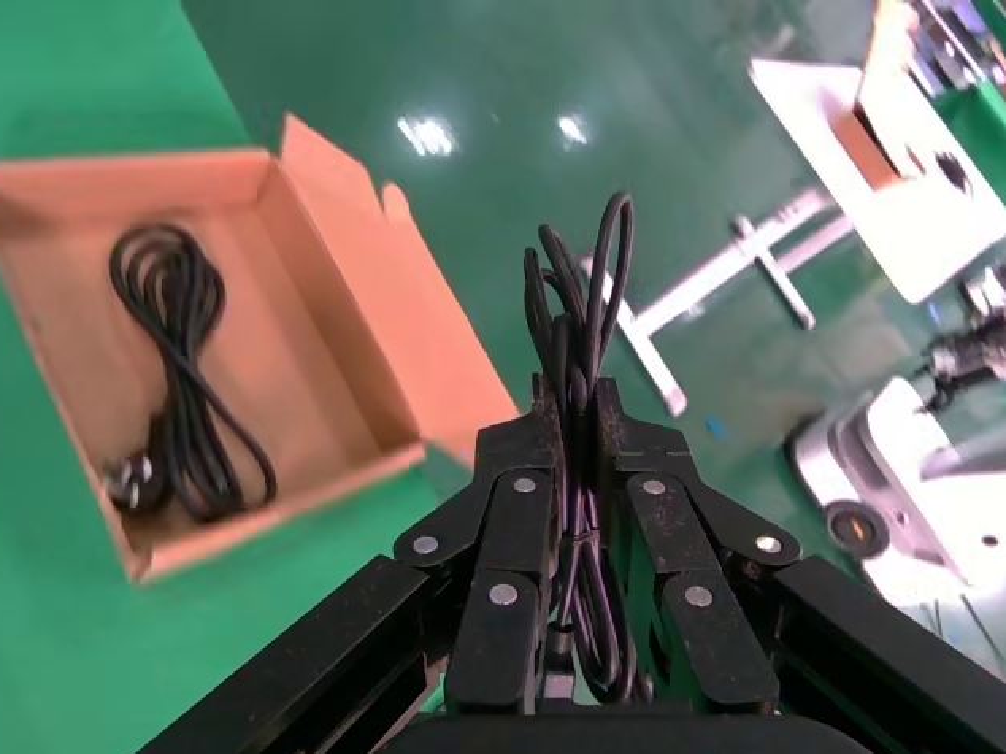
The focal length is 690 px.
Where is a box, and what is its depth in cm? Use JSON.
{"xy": [348, 369], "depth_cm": 49.2}
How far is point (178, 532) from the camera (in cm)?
39.9
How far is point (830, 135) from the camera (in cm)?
133.7
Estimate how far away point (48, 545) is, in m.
0.36
